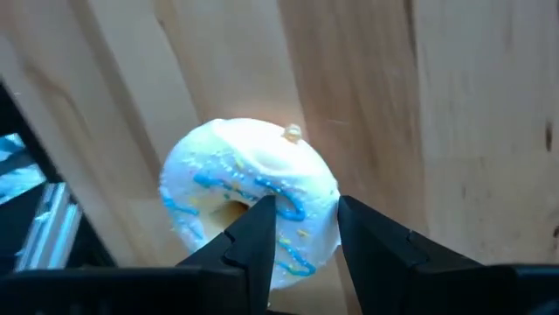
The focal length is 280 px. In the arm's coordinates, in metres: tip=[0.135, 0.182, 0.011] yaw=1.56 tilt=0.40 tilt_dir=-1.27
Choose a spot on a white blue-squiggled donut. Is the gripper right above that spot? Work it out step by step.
White blue-squiggled donut: at (241, 160)
Going straight down, the gripper lands at: (312, 206)
Gap right in the picture: about -0.028 m
Gap up in the picture: about 0.016 m
Picture right, in the arm's axes = (cos(yaw), sin(yaw)) = (cos(1.56), sin(1.56)) = (0.011, 1.000)
Picture up, in the arm's axes = (-sin(yaw), cos(yaw)) = (-1.000, 0.011)
Move = gap right * picture right + gap up * picture up = -0.028 * (0.011, 1.000) + 0.016 * (-1.000, 0.011) = (-0.016, -0.028) m
New position = tip + move = (0.135, 0.182) + (-0.016, -0.028) = (0.119, 0.154) m
Length of the move = sqrt((-0.016)^2 + (-0.028)^2) = 0.032 m
Lined up (within 0.02 m)? 0.032 >= 0.02, so no
